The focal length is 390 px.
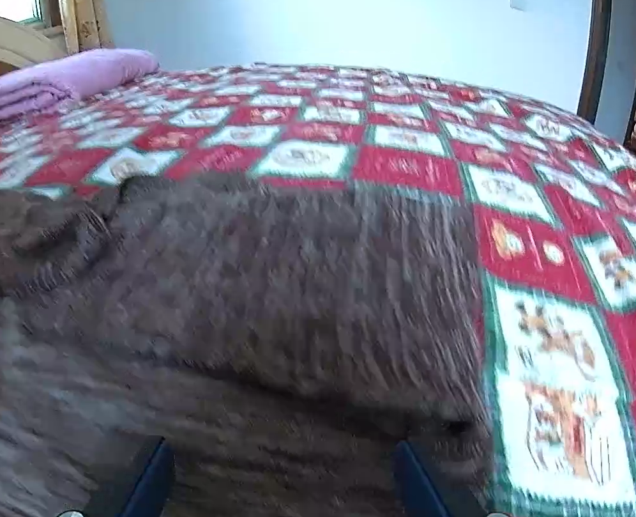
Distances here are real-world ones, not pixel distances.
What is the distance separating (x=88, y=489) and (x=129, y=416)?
34mm

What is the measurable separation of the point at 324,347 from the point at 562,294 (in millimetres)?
168

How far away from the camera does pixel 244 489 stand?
108 mm

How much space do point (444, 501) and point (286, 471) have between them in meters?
0.061

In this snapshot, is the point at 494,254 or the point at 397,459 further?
the point at 494,254

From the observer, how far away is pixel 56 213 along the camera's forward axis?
0.289 meters

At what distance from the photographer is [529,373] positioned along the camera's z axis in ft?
0.528

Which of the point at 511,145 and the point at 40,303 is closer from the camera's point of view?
the point at 40,303

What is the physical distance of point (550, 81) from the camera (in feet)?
5.606

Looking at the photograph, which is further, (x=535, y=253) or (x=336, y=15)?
(x=336, y=15)

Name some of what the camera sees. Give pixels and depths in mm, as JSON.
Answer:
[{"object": "brown knitted sweater", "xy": [265, 309], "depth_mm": 179}, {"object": "folded pink blanket", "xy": [61, 79], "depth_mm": 799}]

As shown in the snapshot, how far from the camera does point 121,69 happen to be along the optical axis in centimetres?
101.2

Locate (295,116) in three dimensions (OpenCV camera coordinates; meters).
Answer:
(-0.027, -0.198, 0.520)

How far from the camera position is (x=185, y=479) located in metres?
0.110

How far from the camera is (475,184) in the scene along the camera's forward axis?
0.334 metres

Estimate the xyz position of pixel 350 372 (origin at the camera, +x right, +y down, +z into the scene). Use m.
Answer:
(0.013, 0.045, 0.149)

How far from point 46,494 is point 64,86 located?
105.1 cm

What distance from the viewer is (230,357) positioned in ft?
0.510
